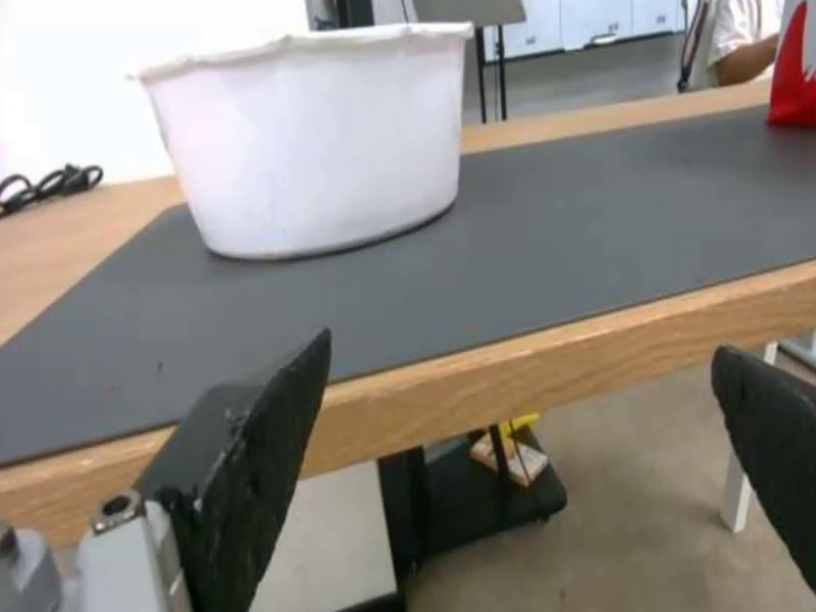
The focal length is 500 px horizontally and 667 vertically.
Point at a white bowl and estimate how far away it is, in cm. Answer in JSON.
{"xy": [313, 142], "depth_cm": 28.5}
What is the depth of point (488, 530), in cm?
117.5
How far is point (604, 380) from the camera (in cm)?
22.9
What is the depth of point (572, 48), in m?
2.797
